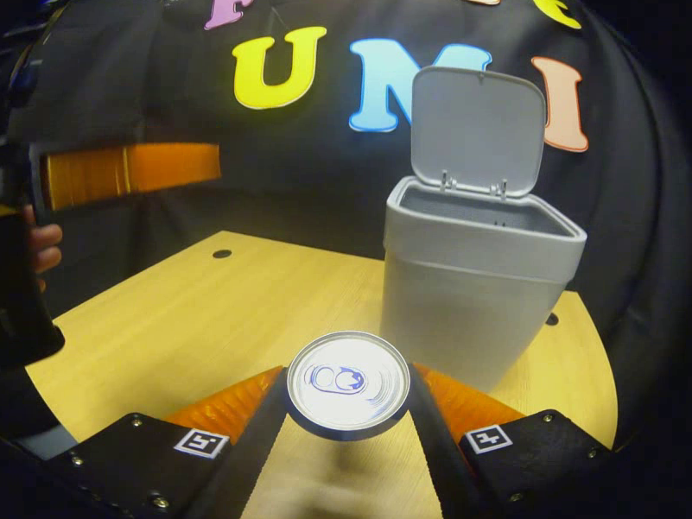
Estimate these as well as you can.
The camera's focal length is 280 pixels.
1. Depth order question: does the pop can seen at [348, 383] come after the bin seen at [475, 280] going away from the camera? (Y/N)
N
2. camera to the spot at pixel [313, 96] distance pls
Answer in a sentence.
The spot at pixel [313, 96] is at a depth of 57.0 cm.
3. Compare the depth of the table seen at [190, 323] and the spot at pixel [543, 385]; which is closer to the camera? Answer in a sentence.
Measured from the camera, the closer of the table seen at [190, 323] and the spot at pixel [543, 385] is the spot at pixel [543, 385].
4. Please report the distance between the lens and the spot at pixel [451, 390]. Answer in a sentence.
The scene depth at the spot at pixel [451, 390] is 11.0 cm.
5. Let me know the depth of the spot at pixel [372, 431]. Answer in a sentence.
From the viewpoint of this photo, the spot at pixel [372, 431] is 10.6 cm away.
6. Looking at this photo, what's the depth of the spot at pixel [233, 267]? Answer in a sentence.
From where the picture was taken, the spot at pixel [233, 267] is about 62.8 cm away.
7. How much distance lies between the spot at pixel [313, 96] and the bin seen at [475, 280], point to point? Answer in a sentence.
Measured in 3D, the distance from the spot at pixel [313, 96] to the bin seen at [475, 280] is 62.6 cm.
